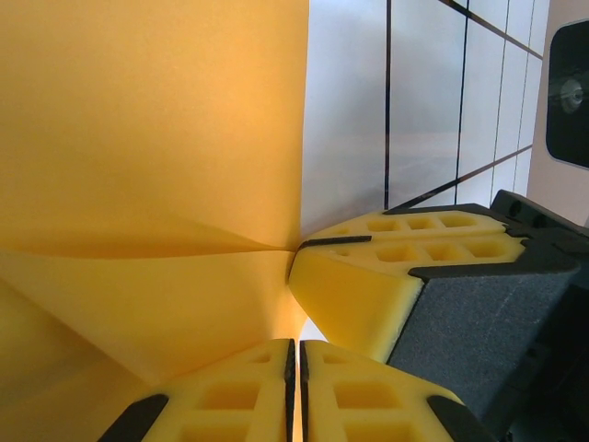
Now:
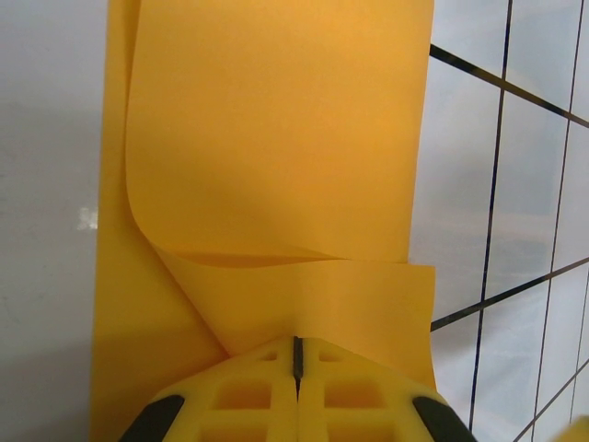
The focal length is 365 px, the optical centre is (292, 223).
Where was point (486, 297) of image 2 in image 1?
[390, 208]
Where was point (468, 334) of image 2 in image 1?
hidden
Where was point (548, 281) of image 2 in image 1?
[454, 187]
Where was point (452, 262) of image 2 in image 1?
[344, 174]
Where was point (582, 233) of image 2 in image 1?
[485, 138]
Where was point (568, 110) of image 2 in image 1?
[465, 6]
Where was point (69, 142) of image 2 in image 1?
out of view
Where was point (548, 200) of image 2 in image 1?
[450, 104]
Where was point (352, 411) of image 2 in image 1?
on the gripper
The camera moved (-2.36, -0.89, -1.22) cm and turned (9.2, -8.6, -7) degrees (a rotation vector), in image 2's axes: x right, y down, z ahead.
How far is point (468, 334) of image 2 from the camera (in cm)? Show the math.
In image 1: hidden, so can't triangulate
Estimated depth ≈ 16.5 cm
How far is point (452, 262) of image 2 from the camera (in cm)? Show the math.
In image 1: (344, 174)
Lens distortion: small
Without the rotation = (344, 174) rotated by (-9.2, 8.6, 7) degrees = (403, 242)
Disparity in x = 403 - 452 = -49 px
Pixels from centre = 403 - 292 = 111 px
Depth = (focal length × move right - pixels from centre × move ahead) / disparity = (365 × (-2.36) - 111 × (-1.22)) / (-49) = (-861.4 - (-135.42)) / (-49) = -725.98 / (-49) = 14.8 cm
